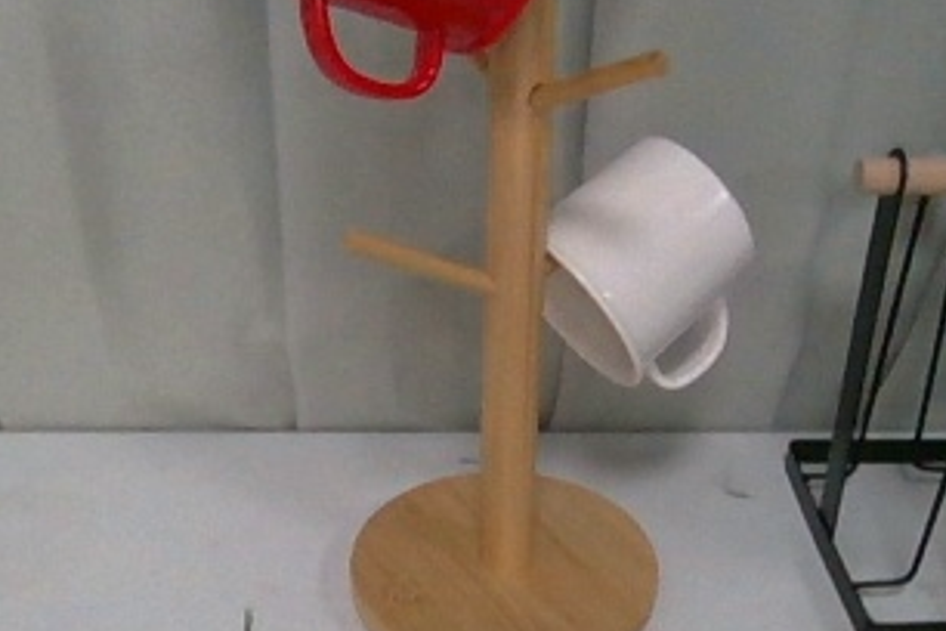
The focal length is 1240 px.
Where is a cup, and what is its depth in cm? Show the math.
Pixel: (647, 239)
Edges: (572, 347), (727, 191)
Size in the image = √((727 − 572)² + (347 − 191)²) = 220 px
Real size ≈ 8.3 cm
Distance from the camera = focal length × real size ÷ size in the image = 1240 × 8.3 ÷ 220 = 46.8 cm
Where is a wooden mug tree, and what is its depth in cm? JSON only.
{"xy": [505, 573], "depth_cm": 49.6}
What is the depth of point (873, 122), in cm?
50.9
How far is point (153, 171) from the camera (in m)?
0.51
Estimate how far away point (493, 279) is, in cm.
42.8
